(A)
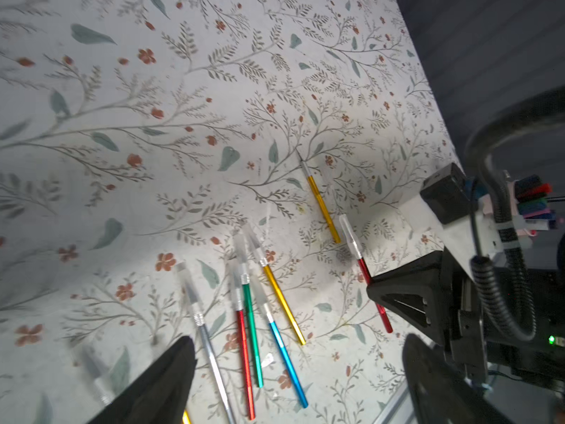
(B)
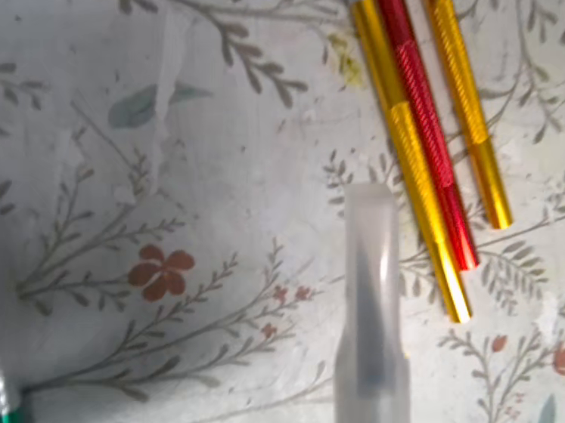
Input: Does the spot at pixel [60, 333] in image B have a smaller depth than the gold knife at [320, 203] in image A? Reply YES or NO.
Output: YES
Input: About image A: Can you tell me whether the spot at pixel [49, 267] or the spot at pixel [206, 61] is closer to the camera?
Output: spot at pixel [49, 267]
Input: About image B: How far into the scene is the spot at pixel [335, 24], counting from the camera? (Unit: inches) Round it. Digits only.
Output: 5
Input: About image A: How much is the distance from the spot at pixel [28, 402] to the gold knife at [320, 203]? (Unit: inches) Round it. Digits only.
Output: 12
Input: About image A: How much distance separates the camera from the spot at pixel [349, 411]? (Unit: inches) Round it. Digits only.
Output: 11
